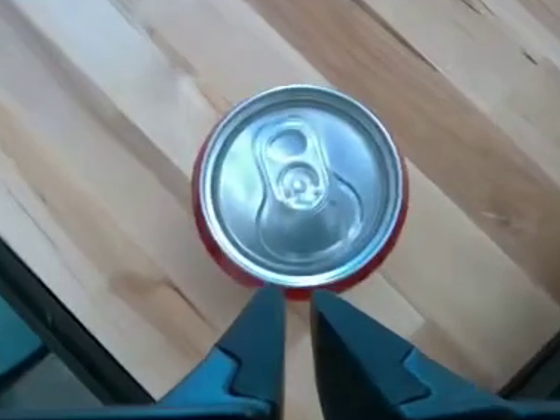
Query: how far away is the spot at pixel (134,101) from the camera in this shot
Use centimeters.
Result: 25.8 centimeters
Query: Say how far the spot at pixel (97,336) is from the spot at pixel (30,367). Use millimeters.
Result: 310 millimeters
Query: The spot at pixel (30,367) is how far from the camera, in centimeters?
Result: 49.3 centimeters
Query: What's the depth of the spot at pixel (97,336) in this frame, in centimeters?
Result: 25.1 centimeters
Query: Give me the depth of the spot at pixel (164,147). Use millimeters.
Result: 256 millimeters
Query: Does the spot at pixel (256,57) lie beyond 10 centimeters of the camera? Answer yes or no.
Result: yes
